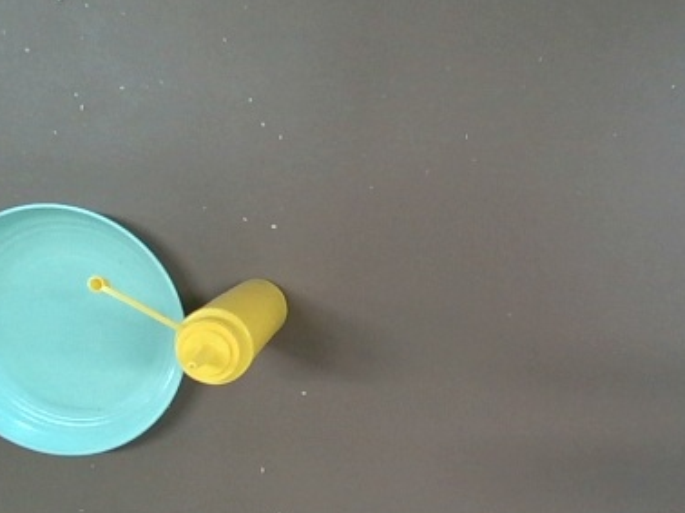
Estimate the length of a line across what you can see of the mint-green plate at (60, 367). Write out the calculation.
True span ≈ 19.7 cm
Edges: (56, 205), (56, 454)
Apparent span = 454 − 205 = 249 px
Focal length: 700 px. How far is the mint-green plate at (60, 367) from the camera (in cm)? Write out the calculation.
Depth = focal length × true span / apparent span = 700 × 19.7 / 249 = 55.4 cm
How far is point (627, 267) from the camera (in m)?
0.556
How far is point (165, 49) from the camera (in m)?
0.521
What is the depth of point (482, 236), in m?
0.550
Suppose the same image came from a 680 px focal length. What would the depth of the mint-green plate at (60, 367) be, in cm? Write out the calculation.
Depth = focal length × true span / apparent span = 680 × 19.7 / 249 = 53.8 cm
